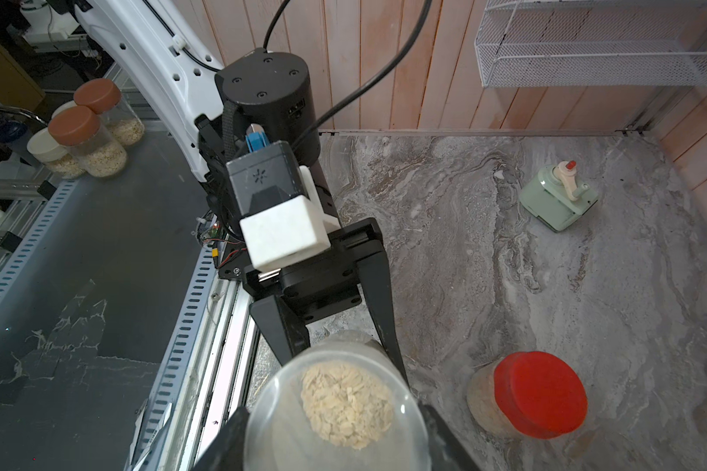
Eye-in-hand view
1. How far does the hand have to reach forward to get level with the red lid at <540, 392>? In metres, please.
0.125 m ahead.
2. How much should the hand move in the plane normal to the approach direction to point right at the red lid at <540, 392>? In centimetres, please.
The gripper should go 18.4 cm right and 13.3 cm down.
